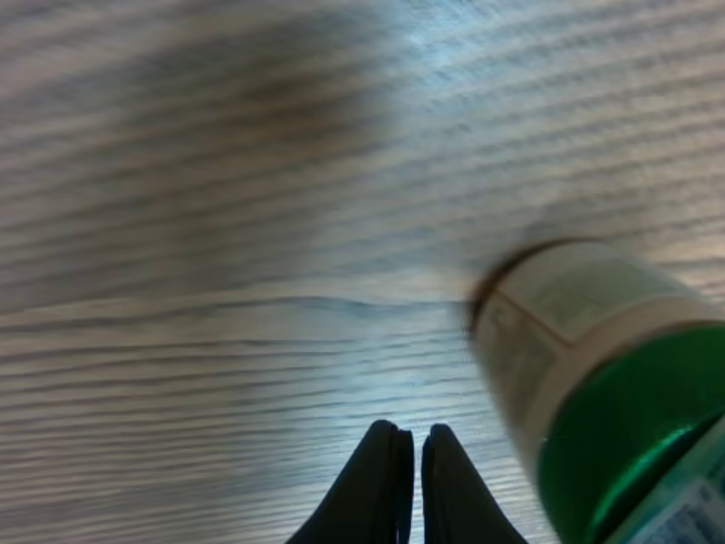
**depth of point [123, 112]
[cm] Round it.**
14

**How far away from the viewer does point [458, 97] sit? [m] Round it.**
0.14

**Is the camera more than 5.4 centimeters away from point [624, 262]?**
yes

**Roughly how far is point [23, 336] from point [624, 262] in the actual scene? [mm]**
182

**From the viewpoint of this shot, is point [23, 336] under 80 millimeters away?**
no

